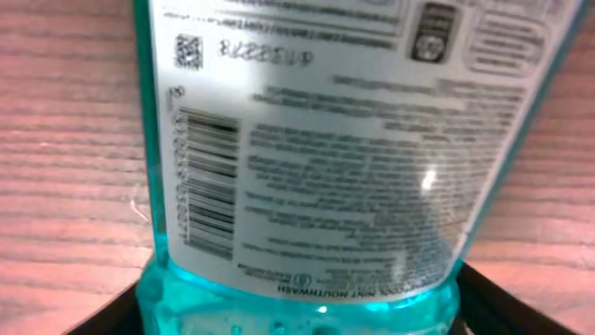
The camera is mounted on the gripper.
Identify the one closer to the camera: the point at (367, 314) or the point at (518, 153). The point at (367, 314), I think.
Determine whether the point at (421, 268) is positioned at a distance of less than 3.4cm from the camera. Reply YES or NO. NO
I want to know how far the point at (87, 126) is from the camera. Roughly 7.8cm.
